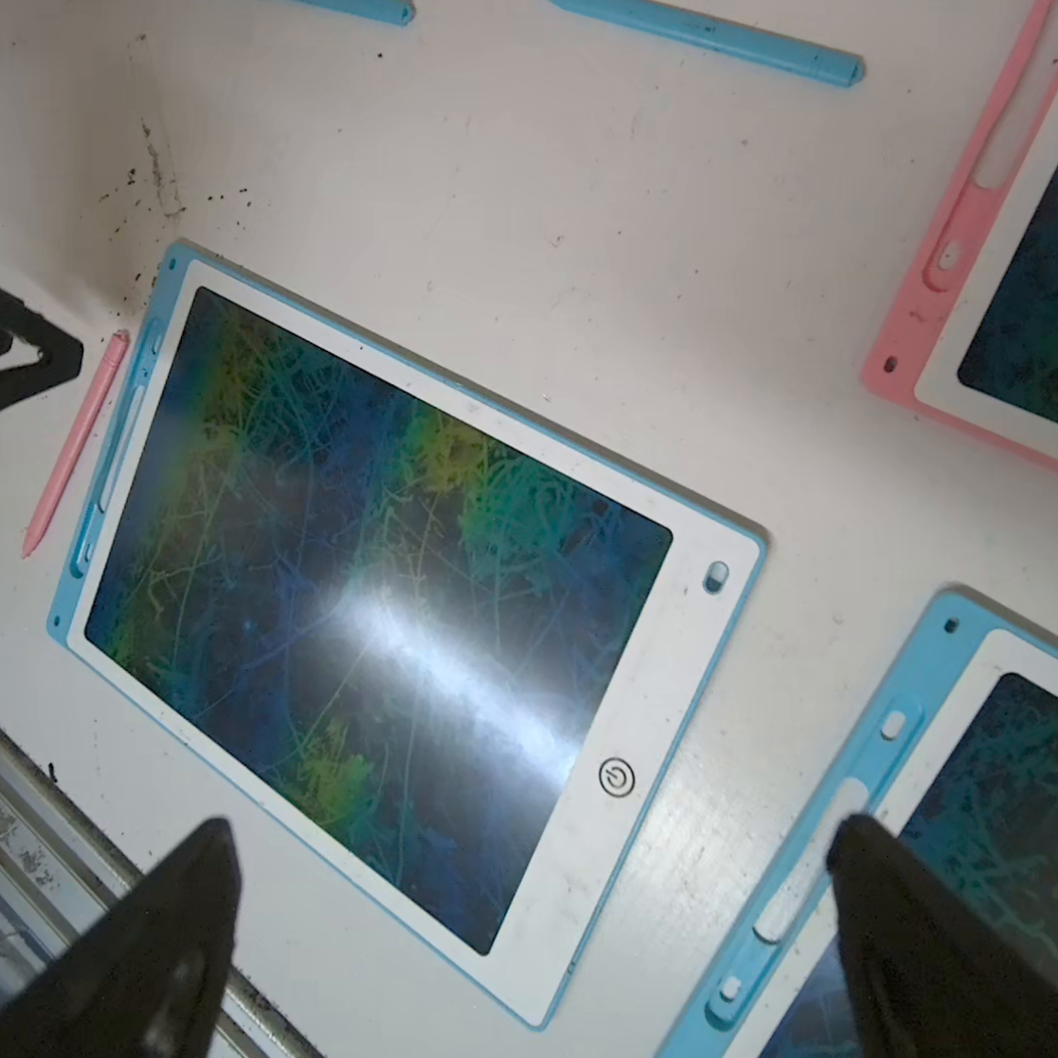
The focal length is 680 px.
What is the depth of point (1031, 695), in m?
0.199
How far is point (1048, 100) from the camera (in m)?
0.200
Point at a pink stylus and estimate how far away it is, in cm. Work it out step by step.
Location: (119, 340)
Edges: (24, 557), (125, 330)
Size in pixels = sqrt((125 - 24)^2 + (557 - 330)^2) = 248 px
True size: about 12.5 cm
Distance = focal length * true size / size in pixels = 680 * 12.5 / 248 = 34.3 cm
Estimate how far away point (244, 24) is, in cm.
29.7
